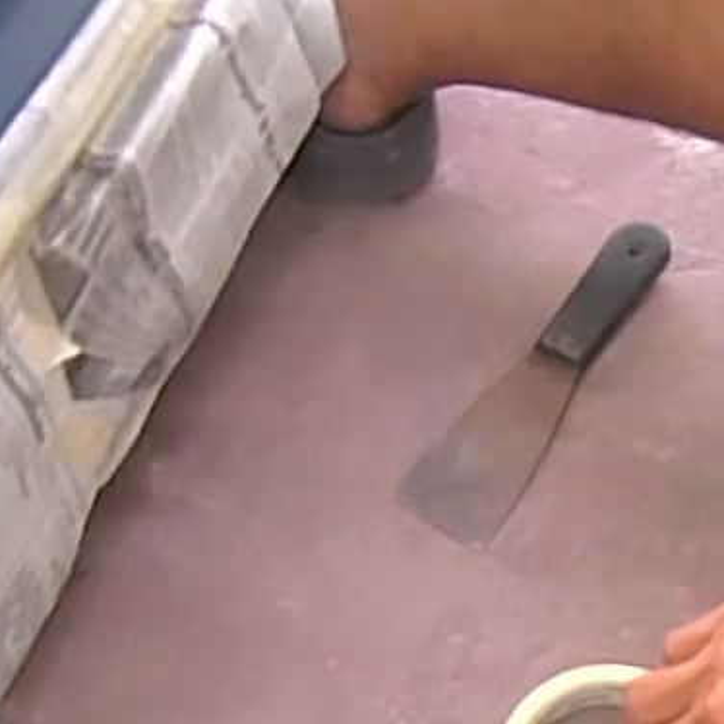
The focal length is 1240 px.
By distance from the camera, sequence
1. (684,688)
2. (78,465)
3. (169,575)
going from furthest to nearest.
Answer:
(169,575) > (78,465) > (684,688)

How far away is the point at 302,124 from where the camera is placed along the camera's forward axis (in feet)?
1.975

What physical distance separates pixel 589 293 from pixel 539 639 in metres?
0.181

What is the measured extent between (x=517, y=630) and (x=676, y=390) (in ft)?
0.499

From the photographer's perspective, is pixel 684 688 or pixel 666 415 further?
pixel 666 415

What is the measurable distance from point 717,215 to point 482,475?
0.214 m

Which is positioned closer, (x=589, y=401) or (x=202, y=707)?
(x=202, y=707)

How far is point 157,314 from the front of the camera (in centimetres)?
52.4

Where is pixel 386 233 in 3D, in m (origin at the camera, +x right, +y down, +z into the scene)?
(0.014, -0.068, 0.662)

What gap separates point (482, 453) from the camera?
0.576m

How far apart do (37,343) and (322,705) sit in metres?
0.185

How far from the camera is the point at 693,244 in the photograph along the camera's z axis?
650mm

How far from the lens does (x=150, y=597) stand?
547 millimetres

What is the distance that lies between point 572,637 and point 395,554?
0.086m

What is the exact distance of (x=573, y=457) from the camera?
571mm

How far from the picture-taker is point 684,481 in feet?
1.842

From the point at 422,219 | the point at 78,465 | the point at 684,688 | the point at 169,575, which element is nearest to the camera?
the point at 684,688

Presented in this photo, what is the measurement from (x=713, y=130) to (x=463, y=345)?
0.528 ft

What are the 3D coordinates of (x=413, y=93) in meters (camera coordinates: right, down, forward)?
(0.027, -0.138, 0.645)

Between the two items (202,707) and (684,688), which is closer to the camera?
(684,688)

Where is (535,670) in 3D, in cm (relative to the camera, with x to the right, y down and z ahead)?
(7.2, 12.9, 51.1)

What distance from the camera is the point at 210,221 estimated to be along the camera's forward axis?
54.4cm

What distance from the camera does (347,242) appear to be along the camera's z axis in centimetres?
66.1
